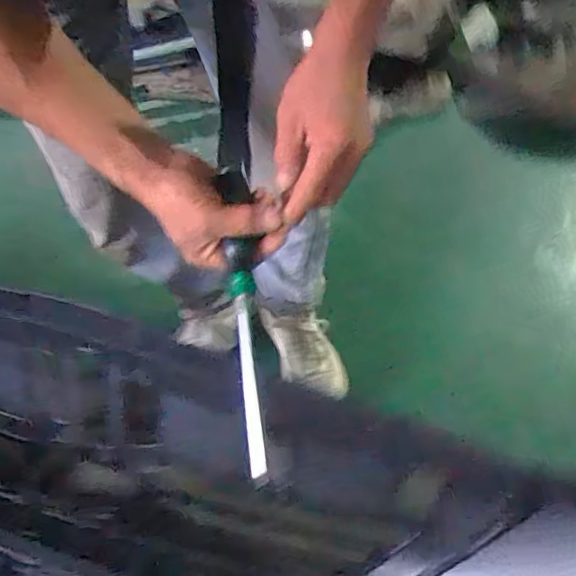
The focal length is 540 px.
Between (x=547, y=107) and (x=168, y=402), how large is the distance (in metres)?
1.21

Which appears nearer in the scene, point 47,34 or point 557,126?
point 47,34

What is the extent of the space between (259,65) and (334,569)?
0.69 metres

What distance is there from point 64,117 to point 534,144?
1.27 m

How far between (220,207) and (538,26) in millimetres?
1376

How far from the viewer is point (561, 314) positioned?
1162 millimetres

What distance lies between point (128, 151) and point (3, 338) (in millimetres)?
576

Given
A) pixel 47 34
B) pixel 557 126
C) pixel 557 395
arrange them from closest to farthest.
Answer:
pixel 47 34
pixel 557 395
pixel 557 126

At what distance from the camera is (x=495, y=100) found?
4.783ft

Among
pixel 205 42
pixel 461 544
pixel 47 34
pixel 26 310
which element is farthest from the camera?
pixel 26 310

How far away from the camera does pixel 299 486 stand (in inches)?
33.80

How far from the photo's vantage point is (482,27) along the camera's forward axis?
1.55 meters

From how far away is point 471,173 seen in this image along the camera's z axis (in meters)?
1.37

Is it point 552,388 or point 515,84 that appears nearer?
point 552,388

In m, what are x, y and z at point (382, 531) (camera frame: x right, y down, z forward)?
(0.142, 0.364, 0.802)

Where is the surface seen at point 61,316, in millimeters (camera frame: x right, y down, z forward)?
(-399, 51, 948)

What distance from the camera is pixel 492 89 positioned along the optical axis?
1.46m

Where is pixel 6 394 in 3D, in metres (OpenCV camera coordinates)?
(-0.461, 0.175, 0.880)

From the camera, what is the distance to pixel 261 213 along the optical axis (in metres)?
0.45

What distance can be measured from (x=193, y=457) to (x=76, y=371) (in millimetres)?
250

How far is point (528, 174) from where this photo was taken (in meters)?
1.34

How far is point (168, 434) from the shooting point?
2.882ft

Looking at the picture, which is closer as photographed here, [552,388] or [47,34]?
[47,34]
